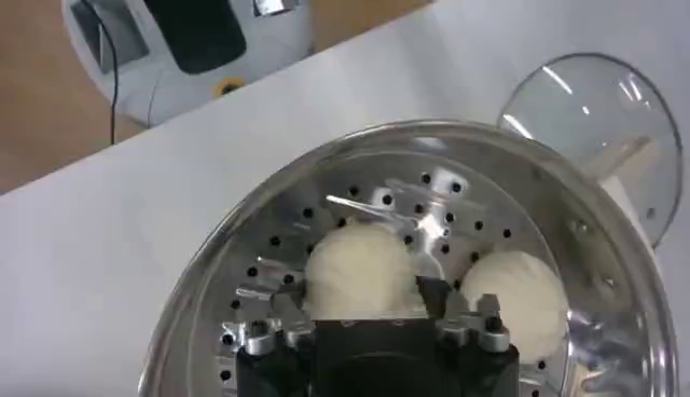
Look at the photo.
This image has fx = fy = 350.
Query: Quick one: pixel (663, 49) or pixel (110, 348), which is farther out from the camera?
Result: pixel (663, 49)
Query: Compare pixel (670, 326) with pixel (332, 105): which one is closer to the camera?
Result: pixel (670, 326)
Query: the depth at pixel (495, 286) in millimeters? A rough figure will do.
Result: 230
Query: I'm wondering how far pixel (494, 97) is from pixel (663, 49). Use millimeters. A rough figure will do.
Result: 277
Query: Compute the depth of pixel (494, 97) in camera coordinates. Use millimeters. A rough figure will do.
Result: 434
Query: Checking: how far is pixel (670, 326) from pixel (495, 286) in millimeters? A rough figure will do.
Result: 95
